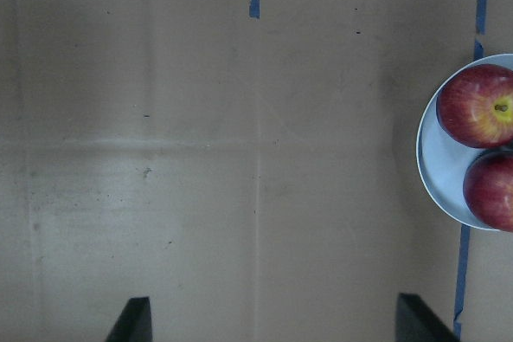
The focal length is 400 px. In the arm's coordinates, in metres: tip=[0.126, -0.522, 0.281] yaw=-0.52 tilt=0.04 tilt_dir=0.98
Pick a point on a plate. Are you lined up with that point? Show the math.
Plate: at (444, 159)
Spot straight below the gripper: (254, 199)
Offset right in the picture ≈ 0.202 m
Offset up in the picture ≈ 0.038 m
Picture right, in the arm's axes = (cos(yaw), sin(yaw)) = (cos(-0.52), sin(-0.52)) = (0.868, -0.497)
Picture up, in the arm's axes = (-sin(yaw), cos(yaw)) = (0.497, 0.868)
Move = offset right × picture right + offset up × picture up = 0.202 × (0.868, -0.497) + 0.038 × (0.497, 0.868) = (0.194, -0.067) m
New position = tip + move = (0.126, -0.522) + (0.194, -0.067) = (0.320, -0.589) m
Length of the move = √(0.194² + (-0.067)²) = 0.205 m
Lined up (within 0.02 m)? 0.205 ≥ 0.02, so no
